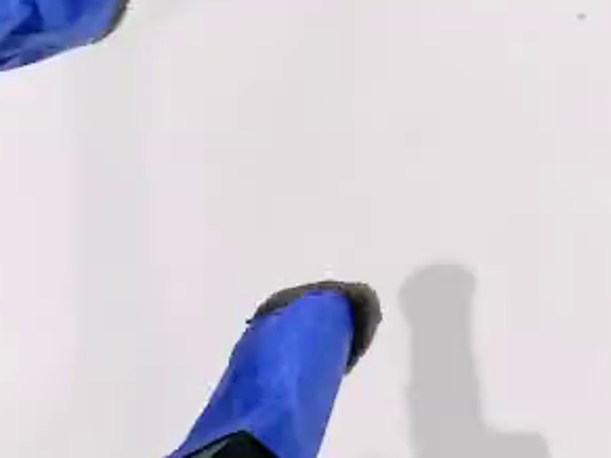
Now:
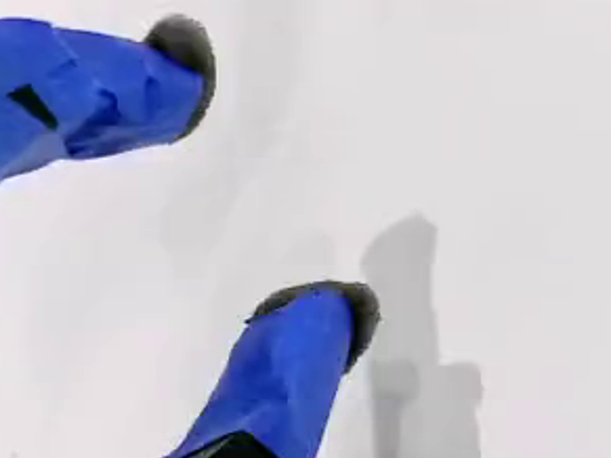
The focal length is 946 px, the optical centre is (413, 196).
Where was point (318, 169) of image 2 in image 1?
[149, 358]
